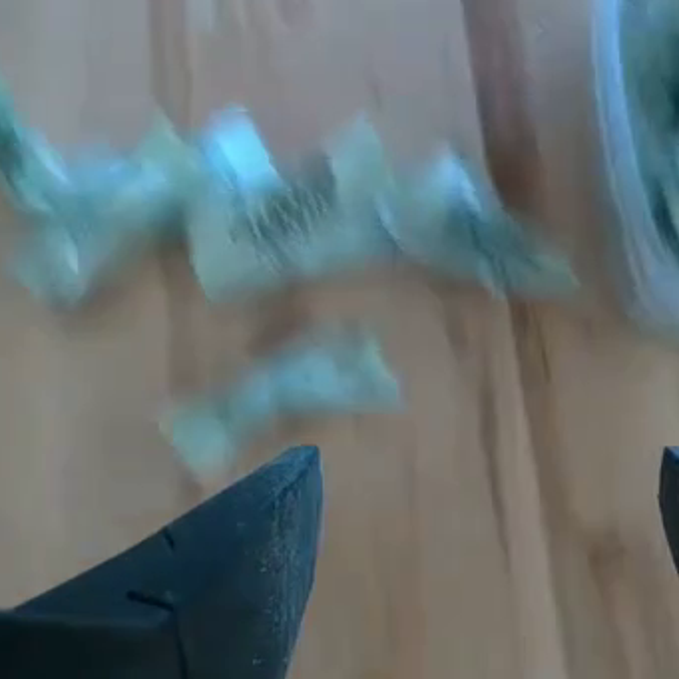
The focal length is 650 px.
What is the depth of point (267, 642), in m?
0.082
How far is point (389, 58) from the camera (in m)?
0.203
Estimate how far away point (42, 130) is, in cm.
19.2
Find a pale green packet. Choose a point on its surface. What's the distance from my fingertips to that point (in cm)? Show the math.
Where the fingertips would meet: at (498, 471), depth ~ 10.9 cm
Pale green packet: at (329, 377), depth ~ 17.6 cm
Ahead = object depth - fingertip depth = 17.6 - 10.9 = 6.7 cm
Right of the fingertips ~ -4.0 cm
Down from the fingertips ~ -1.4 cm
Total distance = sqrt(ahead**2 + right**2 + down**2) = sqrt(6.7**2 + (-4.0)**2 + (-1.4)**2) = 7.9 cm
